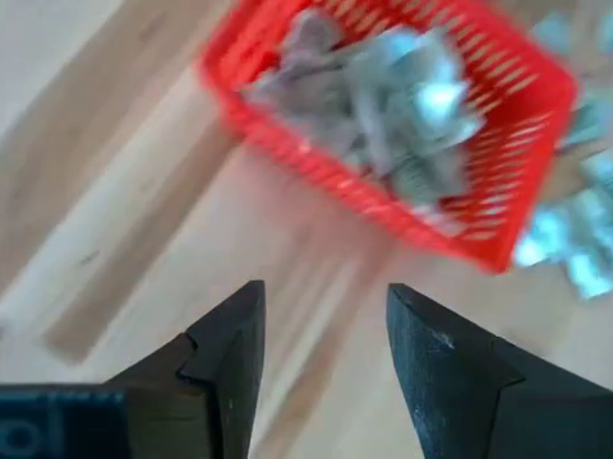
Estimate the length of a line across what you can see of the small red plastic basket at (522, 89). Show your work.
True size ≈ 15.9 cm
Edges: (219, 30), (549, 163)
Size in pixels = √((549 - 219)² + (163 - 30)²) = 356 px
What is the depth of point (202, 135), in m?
0.21
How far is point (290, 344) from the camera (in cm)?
20.5
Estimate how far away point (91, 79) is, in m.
0.20
